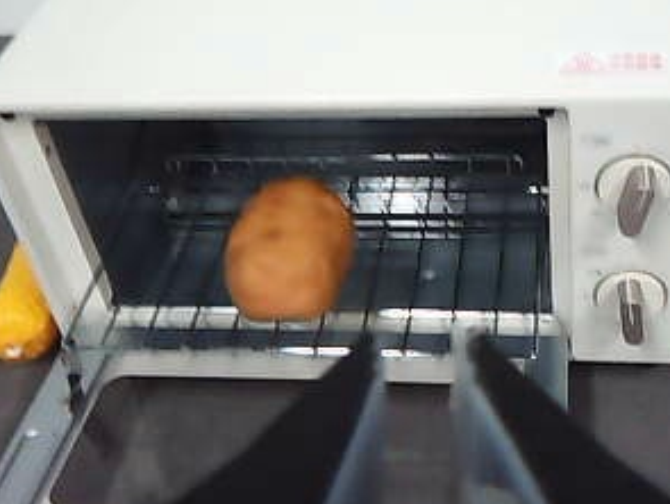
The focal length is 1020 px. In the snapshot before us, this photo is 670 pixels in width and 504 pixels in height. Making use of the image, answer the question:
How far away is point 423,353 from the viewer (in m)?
0.585

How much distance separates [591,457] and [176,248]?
55.2cm

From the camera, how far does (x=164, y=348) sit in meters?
0.621

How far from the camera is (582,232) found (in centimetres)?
50.4

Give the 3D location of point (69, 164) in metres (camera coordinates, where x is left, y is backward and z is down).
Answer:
(0.142, -0.566, -0.048)

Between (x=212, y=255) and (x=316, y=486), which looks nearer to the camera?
(x=316, y=486)

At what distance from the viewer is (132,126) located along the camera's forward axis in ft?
2.128

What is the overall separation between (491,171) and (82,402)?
291 mm

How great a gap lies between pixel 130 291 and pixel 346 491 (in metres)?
0.522

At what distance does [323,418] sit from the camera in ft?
0.348

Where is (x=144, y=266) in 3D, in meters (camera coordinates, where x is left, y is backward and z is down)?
(0.110, -0.613, 0.008)

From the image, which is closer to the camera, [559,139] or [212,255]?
[559,139]

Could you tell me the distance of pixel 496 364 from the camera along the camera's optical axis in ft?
0.395

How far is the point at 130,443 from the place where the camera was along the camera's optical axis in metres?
0.609

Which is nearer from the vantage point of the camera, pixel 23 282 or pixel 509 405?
pixel 509 405

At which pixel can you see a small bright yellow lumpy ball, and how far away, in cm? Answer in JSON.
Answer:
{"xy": [14, 309], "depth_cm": 65.0}

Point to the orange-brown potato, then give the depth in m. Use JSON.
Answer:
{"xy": [289, 248], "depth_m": 0.513}

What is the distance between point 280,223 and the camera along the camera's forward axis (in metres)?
0.522

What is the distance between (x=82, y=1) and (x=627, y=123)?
12.42 inches
